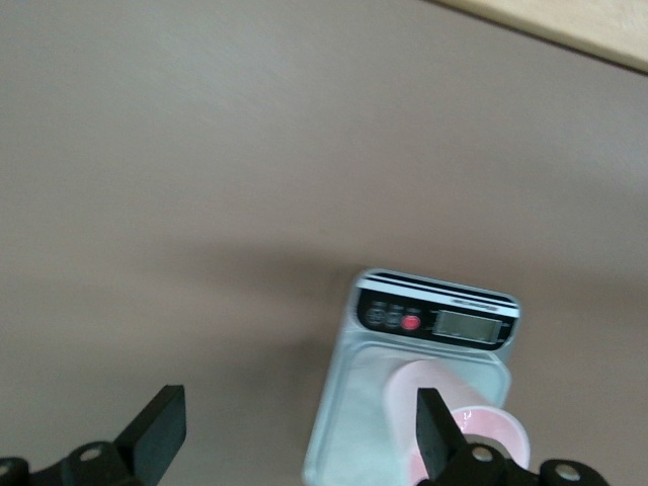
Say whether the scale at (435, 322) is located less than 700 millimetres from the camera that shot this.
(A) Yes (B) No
A
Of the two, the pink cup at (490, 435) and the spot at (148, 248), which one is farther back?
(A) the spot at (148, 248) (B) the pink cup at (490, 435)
A
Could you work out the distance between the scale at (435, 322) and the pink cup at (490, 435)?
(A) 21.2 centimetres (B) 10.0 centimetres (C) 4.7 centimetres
B
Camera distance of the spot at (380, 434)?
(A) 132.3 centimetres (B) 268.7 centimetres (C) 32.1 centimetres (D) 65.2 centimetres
C
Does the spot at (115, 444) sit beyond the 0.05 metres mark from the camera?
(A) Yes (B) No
A
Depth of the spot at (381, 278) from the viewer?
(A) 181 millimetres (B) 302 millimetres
B
